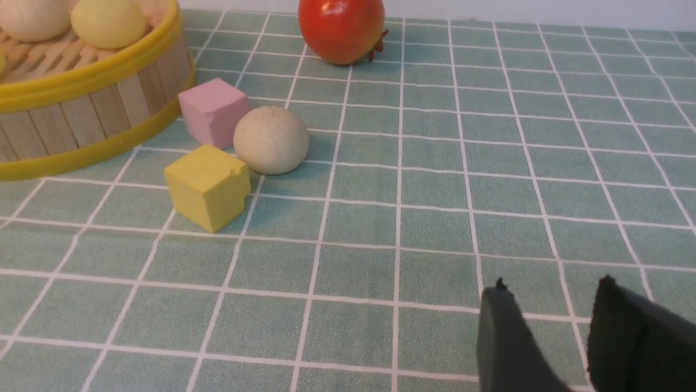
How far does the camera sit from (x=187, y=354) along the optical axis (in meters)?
0.25

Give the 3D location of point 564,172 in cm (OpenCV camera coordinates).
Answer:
(15.1, -2.4, 36.4)

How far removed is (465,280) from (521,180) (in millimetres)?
106

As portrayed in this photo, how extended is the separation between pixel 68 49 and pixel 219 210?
0.24 metres

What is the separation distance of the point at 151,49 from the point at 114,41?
0.281 feet

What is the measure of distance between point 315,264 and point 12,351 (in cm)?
16.1

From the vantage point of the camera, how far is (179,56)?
1.291 ft

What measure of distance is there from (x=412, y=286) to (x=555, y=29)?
39.4 centimetres

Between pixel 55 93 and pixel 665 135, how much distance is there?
0.45 metres

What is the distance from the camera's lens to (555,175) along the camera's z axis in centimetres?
36.2

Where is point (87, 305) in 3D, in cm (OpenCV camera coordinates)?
(-14.7, 5.5, 27.0)

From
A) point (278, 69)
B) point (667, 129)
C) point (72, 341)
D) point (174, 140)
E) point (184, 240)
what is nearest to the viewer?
point (72, 341)

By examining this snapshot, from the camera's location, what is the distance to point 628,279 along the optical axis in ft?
0.96

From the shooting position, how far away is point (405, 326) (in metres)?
0.27

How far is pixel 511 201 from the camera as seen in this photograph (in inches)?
13.37

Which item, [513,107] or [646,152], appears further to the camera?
[513,107]

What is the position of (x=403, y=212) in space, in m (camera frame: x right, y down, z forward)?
(0.030, 0.005, 0.330)

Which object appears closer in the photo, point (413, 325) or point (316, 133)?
point (413, 325)

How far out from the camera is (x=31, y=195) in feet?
1.09

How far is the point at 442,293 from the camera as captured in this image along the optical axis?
11.10 inches

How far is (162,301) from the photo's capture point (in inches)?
10.75

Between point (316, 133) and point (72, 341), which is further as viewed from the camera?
point (316, 133)

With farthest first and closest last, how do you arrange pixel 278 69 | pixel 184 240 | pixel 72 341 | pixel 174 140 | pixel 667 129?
pixel 278 69
pixel 667 129
pixel 174 140
pixel 184 240
pixel 72 341
